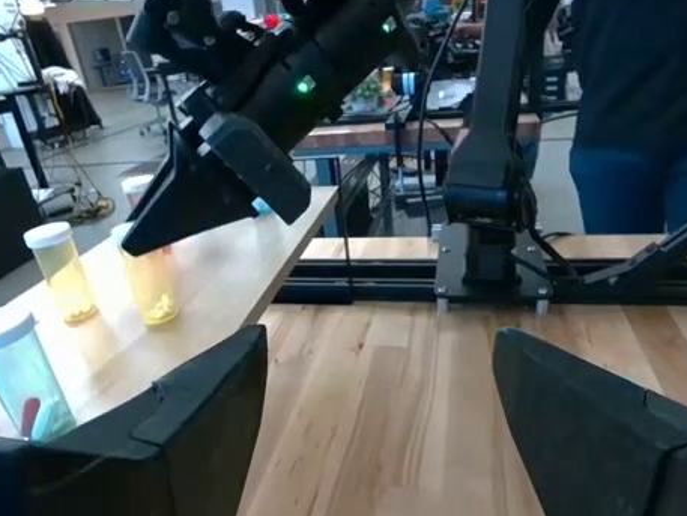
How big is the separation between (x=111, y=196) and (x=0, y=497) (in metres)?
4.020

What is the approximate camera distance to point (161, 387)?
0.073m

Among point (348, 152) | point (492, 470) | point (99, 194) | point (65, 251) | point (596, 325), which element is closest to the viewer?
point (65, 251)

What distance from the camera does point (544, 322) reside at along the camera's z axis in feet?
1.626

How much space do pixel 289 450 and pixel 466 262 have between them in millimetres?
286

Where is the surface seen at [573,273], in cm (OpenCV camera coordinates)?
(24.8, 1.6, 52.2)

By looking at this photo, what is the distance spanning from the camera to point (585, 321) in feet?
1.608

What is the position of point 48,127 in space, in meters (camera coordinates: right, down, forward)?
(-2.511, -1.115, 4.150)

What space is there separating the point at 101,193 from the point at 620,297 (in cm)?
388.5

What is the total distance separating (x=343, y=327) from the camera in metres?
0.530

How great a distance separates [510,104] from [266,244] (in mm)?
275

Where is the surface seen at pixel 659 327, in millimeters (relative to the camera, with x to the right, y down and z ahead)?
(306, 67, 466)

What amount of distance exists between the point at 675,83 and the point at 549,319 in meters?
0.383

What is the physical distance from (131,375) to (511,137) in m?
0.404

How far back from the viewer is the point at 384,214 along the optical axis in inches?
99.27

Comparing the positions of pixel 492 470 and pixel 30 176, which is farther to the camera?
pixel 30 176

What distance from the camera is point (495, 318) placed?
51.2 cm

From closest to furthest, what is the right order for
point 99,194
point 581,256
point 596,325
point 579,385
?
1. point 579,385
2. point 596,325
3. point 581,256
4. point 99,194

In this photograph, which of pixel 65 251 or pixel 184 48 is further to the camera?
pixel 65 251

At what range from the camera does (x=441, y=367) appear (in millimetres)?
451

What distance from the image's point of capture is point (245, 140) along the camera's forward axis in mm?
243

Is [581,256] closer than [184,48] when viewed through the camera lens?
No

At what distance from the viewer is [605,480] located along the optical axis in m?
0.070
